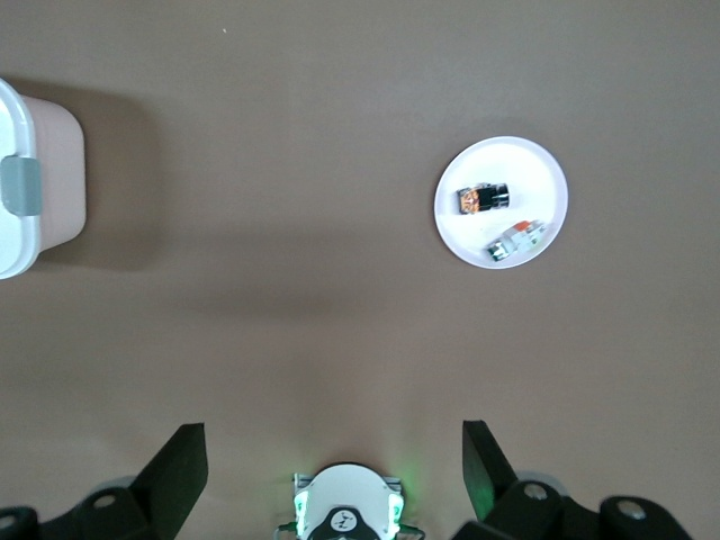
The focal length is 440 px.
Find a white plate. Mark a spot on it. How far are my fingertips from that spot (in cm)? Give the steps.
Where the fingertips would meet: at (333, 430), depth ≈ 16.4 cm
White plate: at (515, 162), depth ≈ 60.5 cm
Ahead = object depth − fingertip depth = 60.5 − 16.4 = 44.1 cm
Right of the fingertips ≈ 22.4 cm
Down from the fingertips ≈ -21.2 cm
Total distance = √(ahead² + right² + down²) = √(44.1² + 22.4² + (-21.2)²) = 53.8 cm
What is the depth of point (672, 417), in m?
0.707
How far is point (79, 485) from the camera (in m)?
0.777
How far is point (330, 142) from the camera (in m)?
0.612
